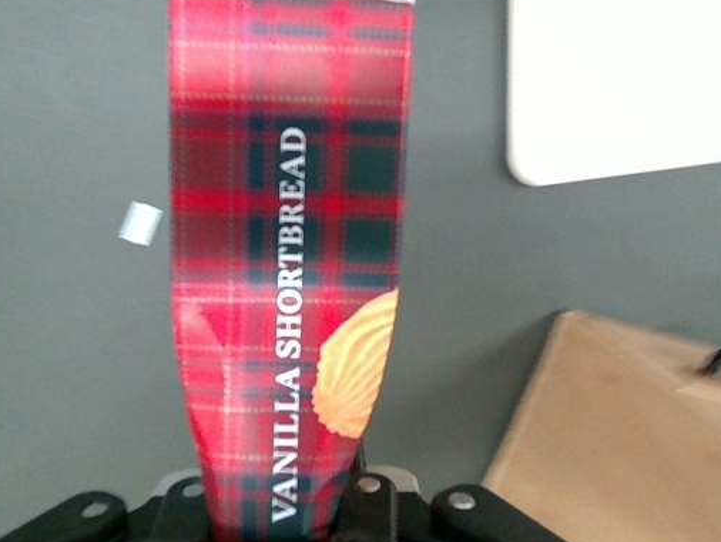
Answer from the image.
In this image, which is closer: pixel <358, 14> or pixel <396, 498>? pixel <358, 14>
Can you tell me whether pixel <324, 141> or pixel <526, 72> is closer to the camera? pixel <324, 141>
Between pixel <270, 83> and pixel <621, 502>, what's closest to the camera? pixel <270, 83>
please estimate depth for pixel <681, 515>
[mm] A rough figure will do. 431 mm
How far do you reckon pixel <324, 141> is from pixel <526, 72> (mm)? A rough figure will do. 491 mm
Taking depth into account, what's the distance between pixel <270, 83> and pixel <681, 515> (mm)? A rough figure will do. 480 mm
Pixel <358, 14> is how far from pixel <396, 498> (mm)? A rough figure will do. 91 mm
